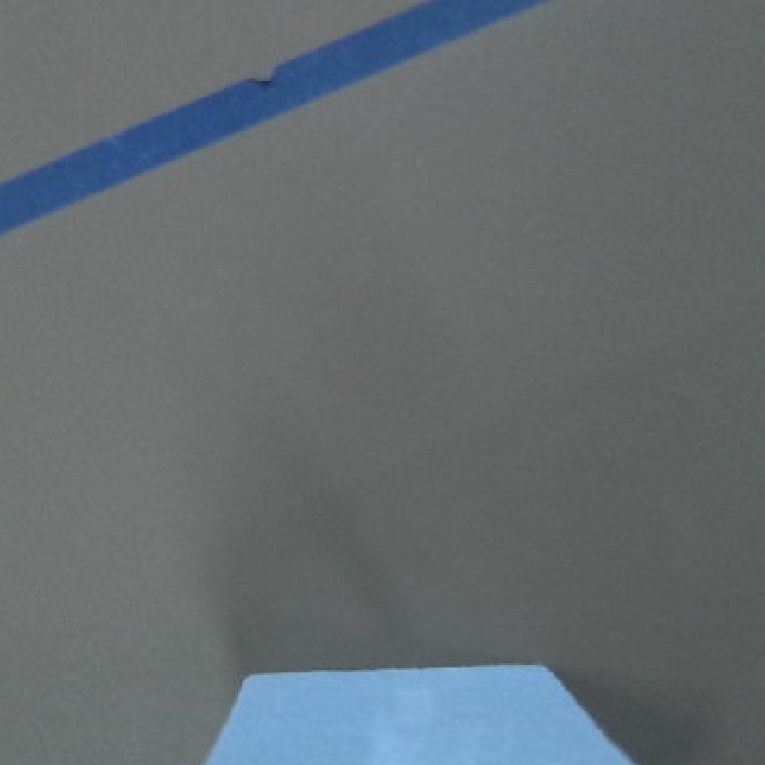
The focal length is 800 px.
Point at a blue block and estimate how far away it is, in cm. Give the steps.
Position in the image: (468, 743)
Edge pixels: (216, 743), (610, 743)
Apparent span = 610 - 216 = 394 px
Real span: about 5.9 cm
Depth = focal length * real span / apparent span = 800 * 5.9 / 394 = 12.0 cm
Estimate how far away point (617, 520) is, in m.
0.170
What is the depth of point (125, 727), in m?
0.167
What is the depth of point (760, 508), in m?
0.170
